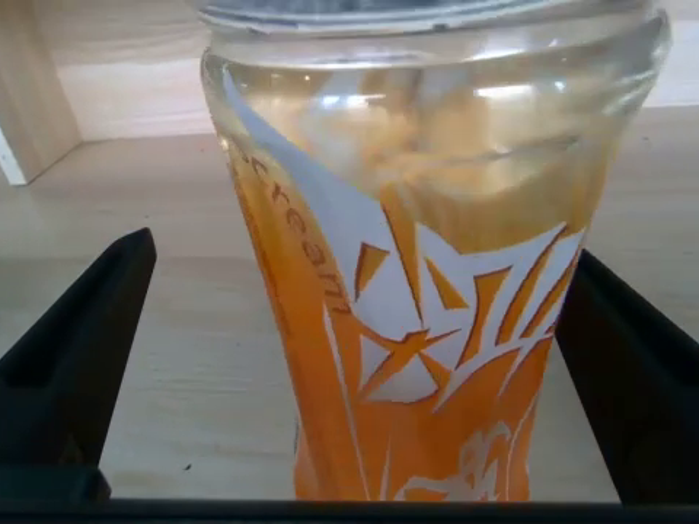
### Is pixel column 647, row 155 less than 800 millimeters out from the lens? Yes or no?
Yes.

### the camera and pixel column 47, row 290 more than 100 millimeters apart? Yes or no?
Yes.

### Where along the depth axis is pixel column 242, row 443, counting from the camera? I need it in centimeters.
~19.7 centimeters.

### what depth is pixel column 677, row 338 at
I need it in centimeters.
~8.9 centimeters.

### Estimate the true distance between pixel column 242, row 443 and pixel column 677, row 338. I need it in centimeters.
~16.2 centimeters.

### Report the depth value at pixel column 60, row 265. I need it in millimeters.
~313 millimeters.

